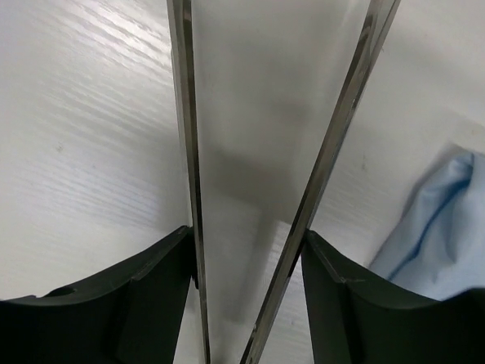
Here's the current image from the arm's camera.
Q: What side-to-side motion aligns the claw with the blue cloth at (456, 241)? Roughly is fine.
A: 95 millimeters right.
